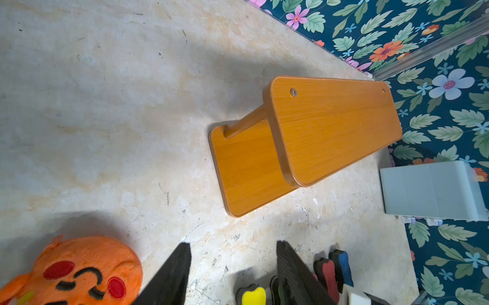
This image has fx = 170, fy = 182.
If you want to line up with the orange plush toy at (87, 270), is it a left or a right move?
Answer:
Left
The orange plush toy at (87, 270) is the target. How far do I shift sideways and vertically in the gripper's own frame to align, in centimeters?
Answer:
Left 12.1 centimeters; down 5.4 centimeters
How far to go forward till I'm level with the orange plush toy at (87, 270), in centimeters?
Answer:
2.1 centimeters
